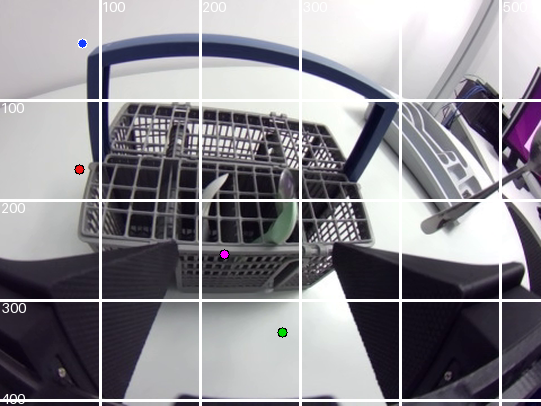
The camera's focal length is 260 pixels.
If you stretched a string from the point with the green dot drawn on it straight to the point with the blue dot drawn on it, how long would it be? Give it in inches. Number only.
22.8
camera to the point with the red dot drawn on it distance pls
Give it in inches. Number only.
10.8
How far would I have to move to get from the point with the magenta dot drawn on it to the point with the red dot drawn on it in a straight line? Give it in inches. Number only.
10.5
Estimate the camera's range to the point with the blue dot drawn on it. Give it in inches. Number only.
12.5
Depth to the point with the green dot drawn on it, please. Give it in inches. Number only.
9.7
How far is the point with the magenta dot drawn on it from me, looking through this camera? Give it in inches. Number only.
6.3
